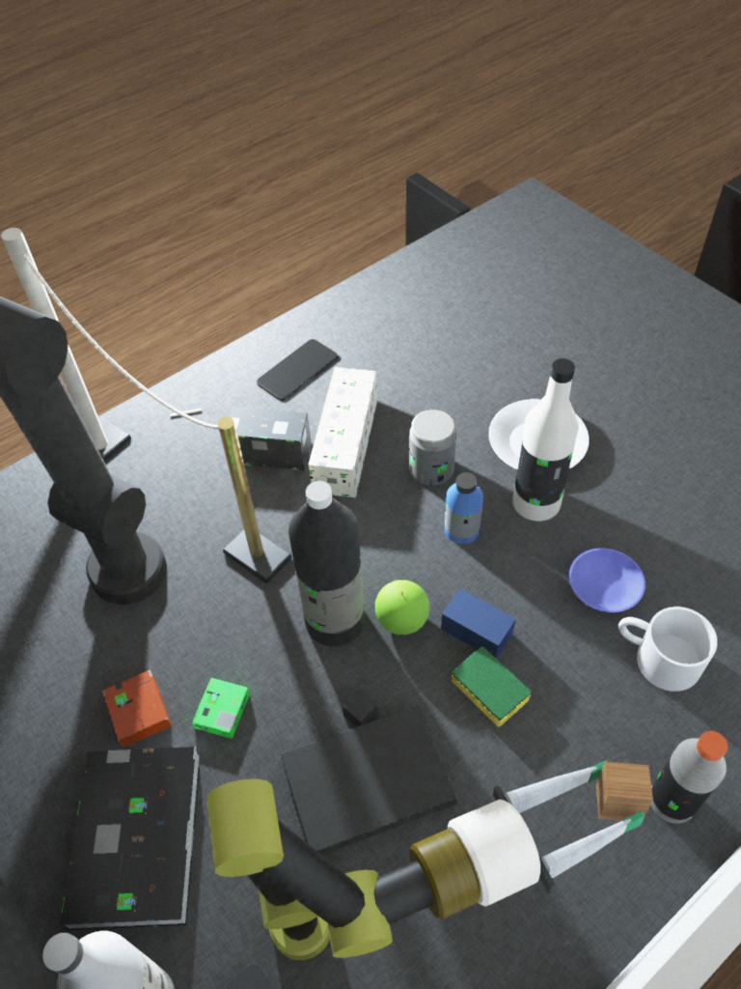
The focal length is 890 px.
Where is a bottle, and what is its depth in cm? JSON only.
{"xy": [547, 448], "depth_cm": 125.9}
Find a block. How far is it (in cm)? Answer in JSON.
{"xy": [623, 790], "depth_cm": 88.7}
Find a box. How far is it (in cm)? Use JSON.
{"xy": [221, 708], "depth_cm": 120.5}
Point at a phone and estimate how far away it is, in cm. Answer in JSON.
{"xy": [296, 369], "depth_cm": 160.3}
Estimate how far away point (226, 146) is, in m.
3.15
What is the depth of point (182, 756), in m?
1.16
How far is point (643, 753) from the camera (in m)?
1.17
